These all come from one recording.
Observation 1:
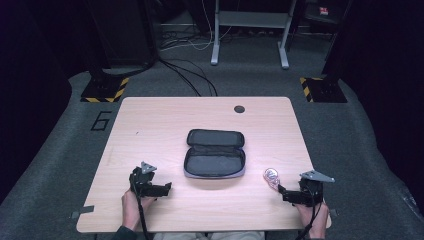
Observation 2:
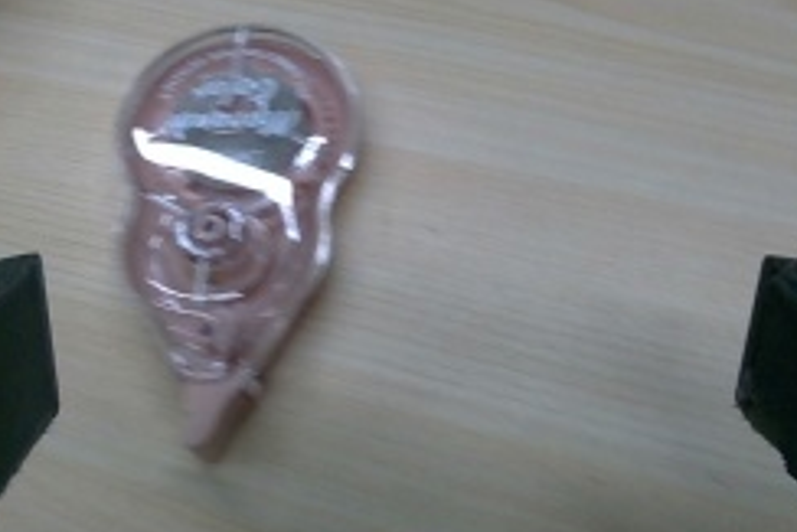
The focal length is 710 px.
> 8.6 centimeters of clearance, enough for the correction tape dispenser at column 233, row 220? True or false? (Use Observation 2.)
True
